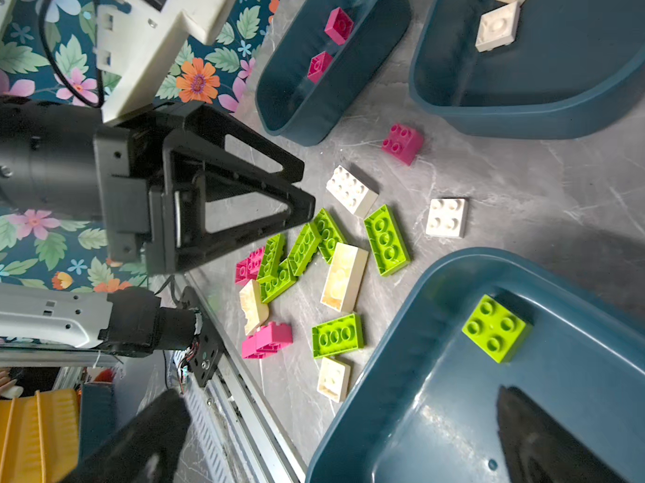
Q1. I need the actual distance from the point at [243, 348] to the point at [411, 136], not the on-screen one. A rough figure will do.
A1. 312 mm

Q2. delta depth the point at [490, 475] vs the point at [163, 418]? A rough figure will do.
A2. 131 mm

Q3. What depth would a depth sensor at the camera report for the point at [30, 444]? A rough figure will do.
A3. 640 mm

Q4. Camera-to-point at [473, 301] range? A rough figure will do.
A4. 243 mm

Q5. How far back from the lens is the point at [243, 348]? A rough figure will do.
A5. 413 mm

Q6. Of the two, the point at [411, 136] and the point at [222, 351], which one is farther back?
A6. The point at [222, 351]

